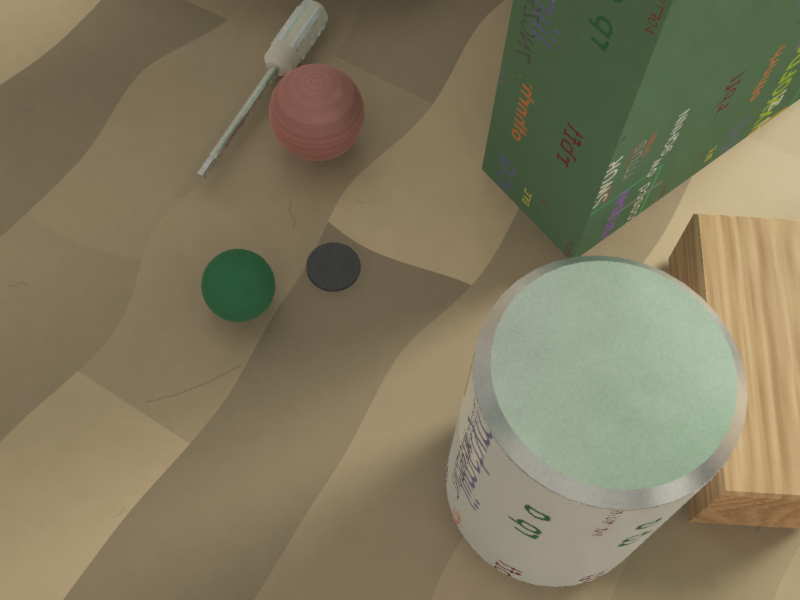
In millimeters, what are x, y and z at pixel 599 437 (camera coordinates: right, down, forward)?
(51, 35, 252)

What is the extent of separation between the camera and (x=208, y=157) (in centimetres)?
40.9

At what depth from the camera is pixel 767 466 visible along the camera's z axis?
32.6cm

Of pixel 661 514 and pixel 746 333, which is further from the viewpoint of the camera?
pixel 746 333

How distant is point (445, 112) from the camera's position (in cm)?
43.5

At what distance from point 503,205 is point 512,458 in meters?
0.181

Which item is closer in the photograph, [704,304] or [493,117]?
[704,304]

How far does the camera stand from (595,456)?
25.0 cm

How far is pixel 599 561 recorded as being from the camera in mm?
306

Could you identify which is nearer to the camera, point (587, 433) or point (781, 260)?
point (587, 433)

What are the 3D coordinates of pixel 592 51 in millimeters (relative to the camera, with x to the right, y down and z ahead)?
(61, -79, 312)

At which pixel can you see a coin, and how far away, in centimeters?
(333, 267), 39.6 centimeters

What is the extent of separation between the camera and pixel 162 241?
1.315 ft

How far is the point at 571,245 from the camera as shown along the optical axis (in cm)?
39.4

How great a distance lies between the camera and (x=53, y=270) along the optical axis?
393mm

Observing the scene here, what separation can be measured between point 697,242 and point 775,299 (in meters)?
0.035

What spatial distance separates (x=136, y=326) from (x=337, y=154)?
0.107 m

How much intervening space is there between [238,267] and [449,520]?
0.121 m
